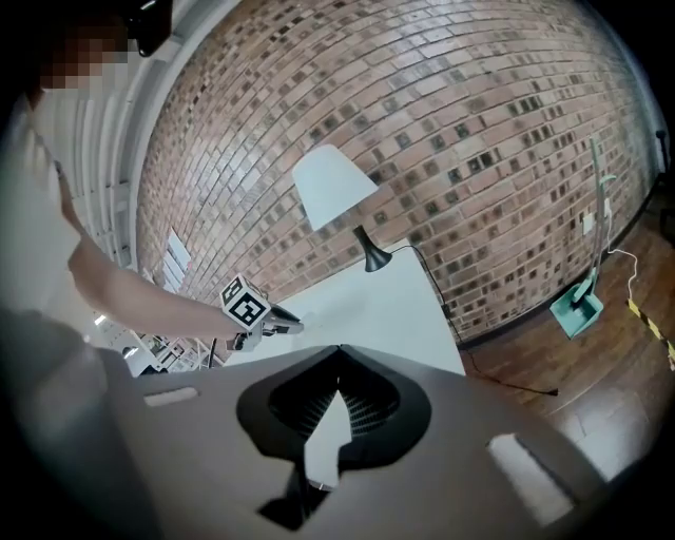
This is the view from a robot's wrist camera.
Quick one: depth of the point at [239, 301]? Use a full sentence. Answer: The camera sees the point at [239, 301] at a depth of 0.256 metres.
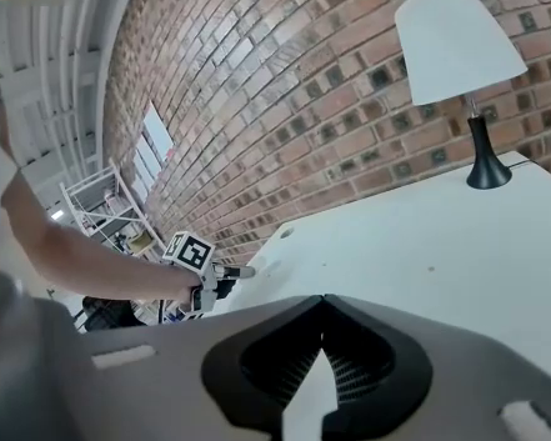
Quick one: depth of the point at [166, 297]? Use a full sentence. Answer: The camera sees the point at [166, 297] at a depth of 0.341 metres.
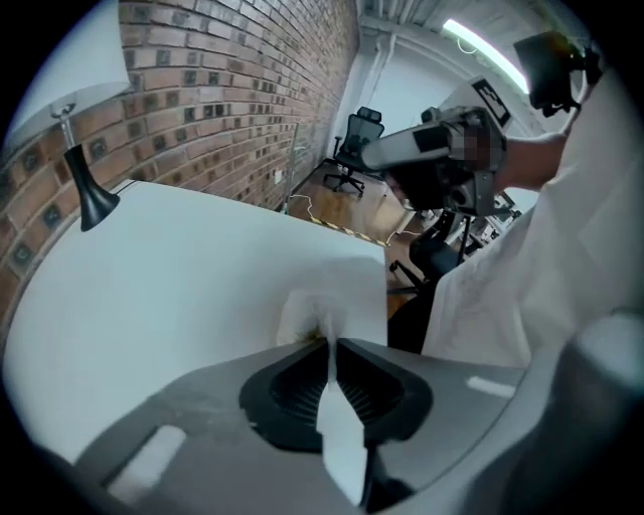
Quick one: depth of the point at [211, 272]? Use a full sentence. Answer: The camera sees the point at [211, 272] at a depth of 0.124 metres.
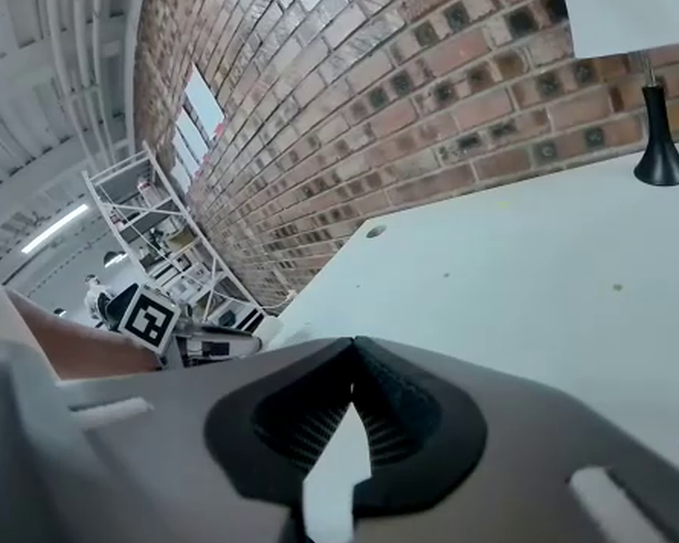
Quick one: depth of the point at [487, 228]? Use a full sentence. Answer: The camera sees the point at [487, 228] at a depth of 0.338 metres.
